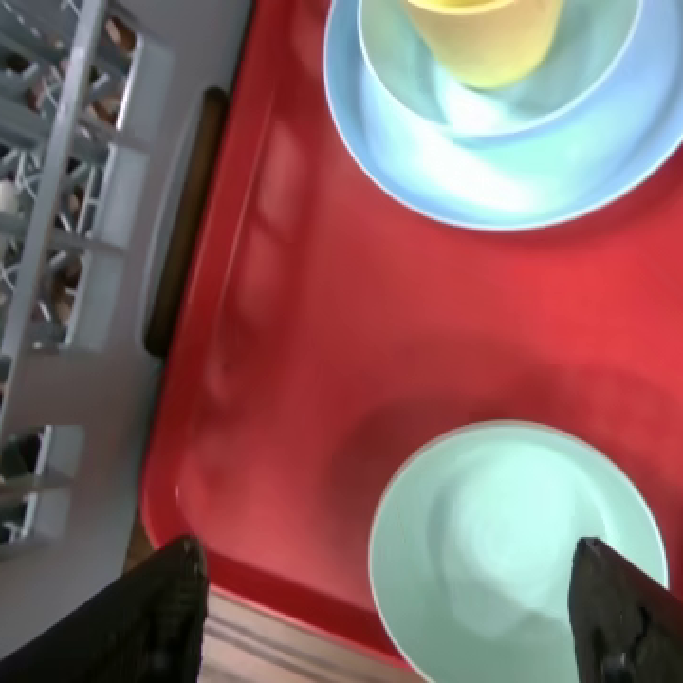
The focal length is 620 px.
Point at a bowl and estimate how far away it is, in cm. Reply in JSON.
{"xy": [503, 492], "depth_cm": 29.1}
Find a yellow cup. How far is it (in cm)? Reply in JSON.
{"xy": [488, 36], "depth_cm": 24.7}
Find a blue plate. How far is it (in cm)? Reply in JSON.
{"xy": [520, 183], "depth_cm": 29.6}
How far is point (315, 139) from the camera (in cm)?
33.2
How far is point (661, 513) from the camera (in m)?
0.28
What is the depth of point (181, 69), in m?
0.30
